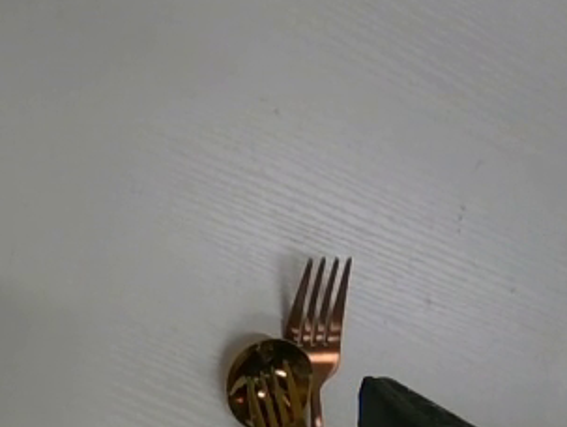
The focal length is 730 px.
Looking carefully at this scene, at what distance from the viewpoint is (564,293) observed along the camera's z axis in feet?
1.24

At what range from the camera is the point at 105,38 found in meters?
0.31

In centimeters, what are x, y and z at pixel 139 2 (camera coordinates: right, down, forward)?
(-6.1, -8.7, 31.4)

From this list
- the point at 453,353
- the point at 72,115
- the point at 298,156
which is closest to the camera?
the point at 72,115

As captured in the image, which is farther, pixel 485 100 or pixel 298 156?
pixel 485 100

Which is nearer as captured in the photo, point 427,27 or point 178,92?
point 178,92

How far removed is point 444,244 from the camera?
35.7 cm

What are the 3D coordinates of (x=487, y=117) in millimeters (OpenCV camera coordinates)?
(92, -43, 364)

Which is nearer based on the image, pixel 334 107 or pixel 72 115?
pixel 72 115

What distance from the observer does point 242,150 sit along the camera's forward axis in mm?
327

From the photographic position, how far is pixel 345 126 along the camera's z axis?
34.2cm

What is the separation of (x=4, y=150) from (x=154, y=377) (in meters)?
0.12

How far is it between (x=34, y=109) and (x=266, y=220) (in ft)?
0.36

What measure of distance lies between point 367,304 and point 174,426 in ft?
0.34

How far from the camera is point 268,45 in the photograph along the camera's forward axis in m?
0.33

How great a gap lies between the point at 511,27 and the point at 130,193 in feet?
0.63

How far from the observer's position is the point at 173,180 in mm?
317

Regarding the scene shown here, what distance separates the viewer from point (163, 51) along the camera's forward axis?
0.32m

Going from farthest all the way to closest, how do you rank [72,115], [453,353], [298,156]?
1. [453,353]
2. [298,156]
3. [72,115]

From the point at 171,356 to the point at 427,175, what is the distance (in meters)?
0.14

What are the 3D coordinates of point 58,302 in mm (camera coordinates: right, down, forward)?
(-95, 37, 301)

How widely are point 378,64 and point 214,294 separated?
126mm

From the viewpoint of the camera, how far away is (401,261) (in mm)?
350
